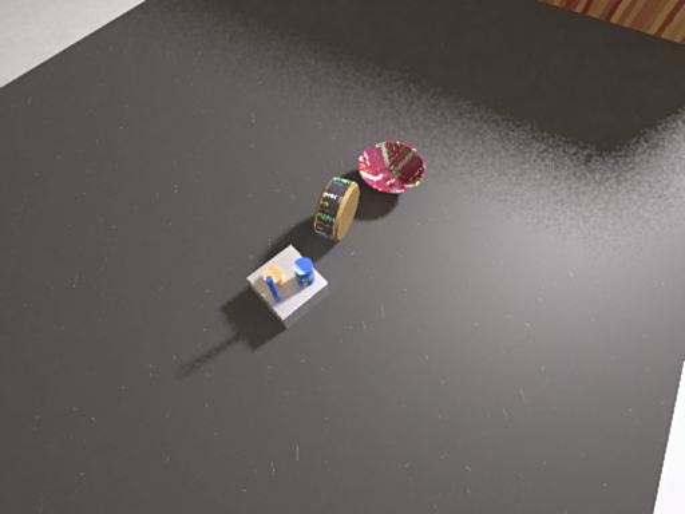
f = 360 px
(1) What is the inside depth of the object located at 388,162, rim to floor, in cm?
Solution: About 3 cm.
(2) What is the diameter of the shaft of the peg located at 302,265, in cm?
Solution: About 2 cm.
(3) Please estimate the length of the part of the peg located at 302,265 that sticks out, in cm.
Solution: About 4 cm.
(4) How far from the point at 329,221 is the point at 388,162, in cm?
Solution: About 18 cm.
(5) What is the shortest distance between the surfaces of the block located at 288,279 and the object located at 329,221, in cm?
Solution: About 4 cm.
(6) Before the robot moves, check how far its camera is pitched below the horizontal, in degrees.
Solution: About 62 degrees.
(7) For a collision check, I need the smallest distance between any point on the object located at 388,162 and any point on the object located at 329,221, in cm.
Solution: About 2 cm.
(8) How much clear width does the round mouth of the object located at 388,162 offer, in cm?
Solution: About 10 cm.
